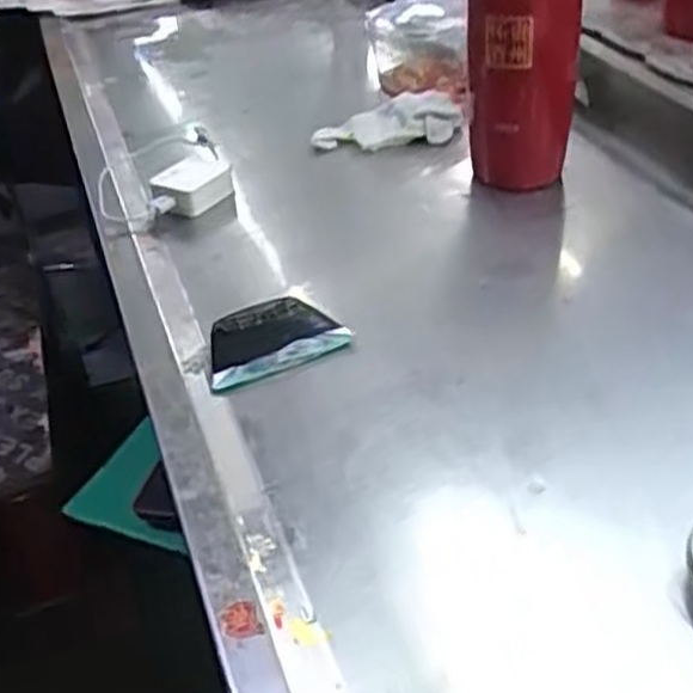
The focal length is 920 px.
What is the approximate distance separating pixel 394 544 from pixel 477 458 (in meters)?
0.072

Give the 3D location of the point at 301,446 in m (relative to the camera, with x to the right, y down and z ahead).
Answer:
(-0.024, 0.054, 0.499)

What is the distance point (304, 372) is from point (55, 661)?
0.808m

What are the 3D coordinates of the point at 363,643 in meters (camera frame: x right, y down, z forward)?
(0.008, 0.129, 0.398)

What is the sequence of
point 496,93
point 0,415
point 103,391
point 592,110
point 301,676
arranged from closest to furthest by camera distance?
point 301,676 → point 496,93 → point 592,110 → point 0,415 → point 103,391

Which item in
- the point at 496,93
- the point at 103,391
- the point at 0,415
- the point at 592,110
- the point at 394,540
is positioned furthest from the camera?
the point at 103,391

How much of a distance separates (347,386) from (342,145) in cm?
39.0

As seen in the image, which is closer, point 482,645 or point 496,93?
point 482,645

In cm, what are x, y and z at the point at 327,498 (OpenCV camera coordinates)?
(-0.9, 7.7, 46.7)

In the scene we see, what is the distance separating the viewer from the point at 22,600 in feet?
3.722

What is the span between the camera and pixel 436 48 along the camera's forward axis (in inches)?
37.53

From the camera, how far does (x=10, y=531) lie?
3.475 ft

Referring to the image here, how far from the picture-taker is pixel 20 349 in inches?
48.06

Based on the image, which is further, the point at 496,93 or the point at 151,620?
the point at 151,620

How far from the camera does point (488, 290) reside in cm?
62.7

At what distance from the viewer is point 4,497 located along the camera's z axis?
1041 mm

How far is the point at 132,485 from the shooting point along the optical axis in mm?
852

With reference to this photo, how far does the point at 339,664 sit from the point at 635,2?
93.6cm

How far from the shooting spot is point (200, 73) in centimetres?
109.8

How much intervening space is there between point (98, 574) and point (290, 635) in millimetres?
808

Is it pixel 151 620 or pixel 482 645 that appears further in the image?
pixel 151 620

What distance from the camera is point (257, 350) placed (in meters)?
0.570

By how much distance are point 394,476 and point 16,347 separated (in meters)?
0.885
